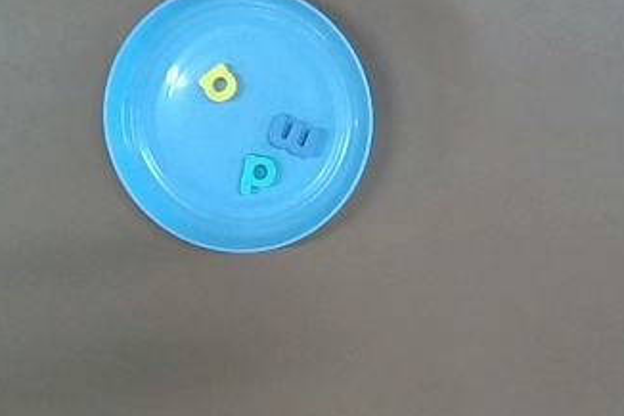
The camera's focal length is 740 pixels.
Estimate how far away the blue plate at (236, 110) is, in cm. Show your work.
Physical size ≈ 19.6 cm
Edge pixels: (104, 117), (372, 117)
Size in pixels = 372 - 104 = 268 px
Depth = focal length * physical size / size in pixels = 740 * 19.6 / 268 = 54.1 cm
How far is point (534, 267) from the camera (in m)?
0.58
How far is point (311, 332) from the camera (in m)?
0.59
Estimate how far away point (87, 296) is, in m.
0.59
